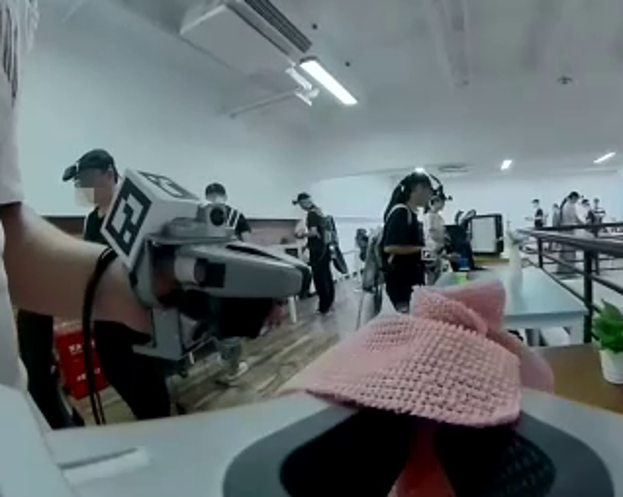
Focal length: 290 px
Input: distance camera point (255, 179)
Round it. Spell it out.
Output: fourteen feet
Input: Determine whether the pink knit cloth at (420, 364) is positioned at a distance of less than 0.2 feet from the camera. Answer yes or no.
Output: no
Input: What's the z-distance of point (551, 149) from the camera? Round it. Spell it out.
Output: ten feet
Input: From the camera, how far is point (349, 190)? Round it. Spell it out.
Output: sixteen feet
Input: Camera-wise, point (557, 198) or point (310, 182), which is closer?
Output: point (557, 198)
Input: What's the depth of point (455, 157) in this frame? Round it. Spell it out.
Output: thirteen feet
Input: Can you tell how far point (486, 108) is from the camera? Round it. Spell it out.
Output: eleven feet
